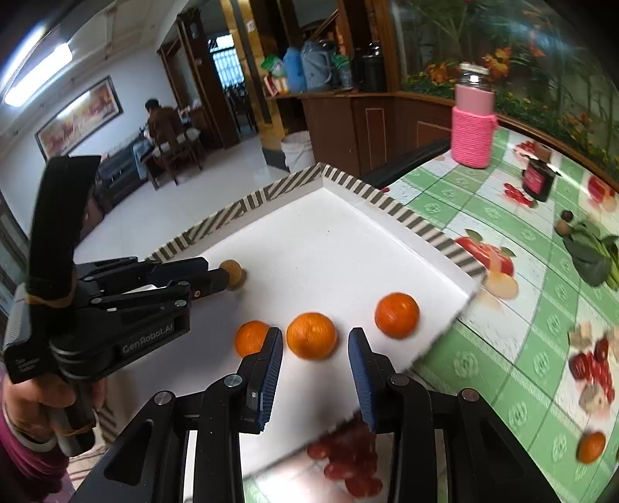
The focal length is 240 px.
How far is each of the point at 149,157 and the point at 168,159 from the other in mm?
369

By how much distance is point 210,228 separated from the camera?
237 millimetres

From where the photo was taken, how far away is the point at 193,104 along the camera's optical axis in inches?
110.79

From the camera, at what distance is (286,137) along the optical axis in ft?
5.70

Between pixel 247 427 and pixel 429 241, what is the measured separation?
7.72 inches

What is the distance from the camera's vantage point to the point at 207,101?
2447mm

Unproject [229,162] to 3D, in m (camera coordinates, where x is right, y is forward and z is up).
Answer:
(-1.002, 2.582, 1.385)

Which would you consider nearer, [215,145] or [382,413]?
[382,413]

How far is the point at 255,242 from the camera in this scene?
249 millimetres

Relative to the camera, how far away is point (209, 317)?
19.9cm

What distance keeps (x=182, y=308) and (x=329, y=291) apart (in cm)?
12.0

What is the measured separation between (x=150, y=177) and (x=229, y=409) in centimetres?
372.8

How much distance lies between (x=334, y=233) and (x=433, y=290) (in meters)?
0.11

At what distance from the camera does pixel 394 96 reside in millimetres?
958

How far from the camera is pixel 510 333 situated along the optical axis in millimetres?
147

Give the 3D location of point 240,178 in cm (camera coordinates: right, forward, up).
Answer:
(-70.5, 216.2, 95.7)

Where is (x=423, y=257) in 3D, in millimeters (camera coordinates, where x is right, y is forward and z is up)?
(104, 204, 17)

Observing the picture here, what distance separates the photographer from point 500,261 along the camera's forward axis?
19.3 cm

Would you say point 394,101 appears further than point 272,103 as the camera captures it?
No

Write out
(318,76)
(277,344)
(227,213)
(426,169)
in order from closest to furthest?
(277,344) → (227,213) → (426,169) → (318,76)

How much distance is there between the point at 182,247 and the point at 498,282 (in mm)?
325

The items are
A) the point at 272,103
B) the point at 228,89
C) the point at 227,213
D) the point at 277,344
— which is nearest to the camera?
the point at 277,344

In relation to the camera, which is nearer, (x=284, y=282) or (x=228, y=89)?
(x=284, y=282)
